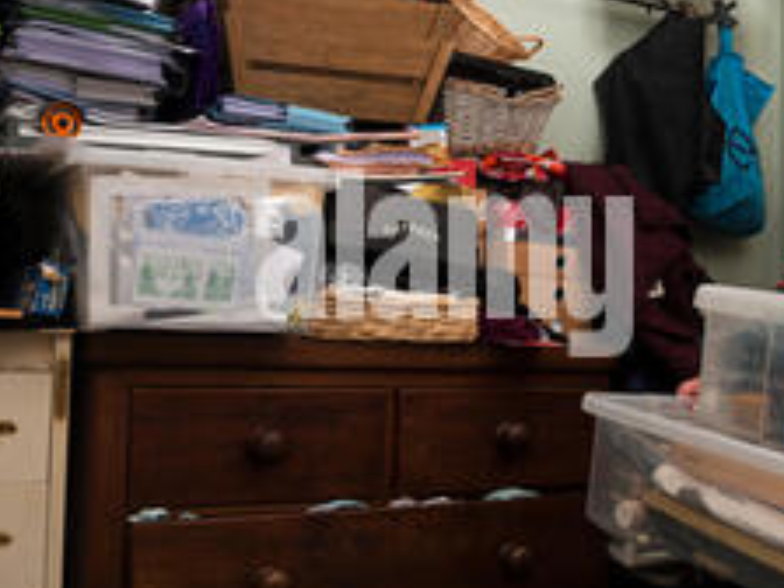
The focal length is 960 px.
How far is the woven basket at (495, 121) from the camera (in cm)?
190.8
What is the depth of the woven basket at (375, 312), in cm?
150.9
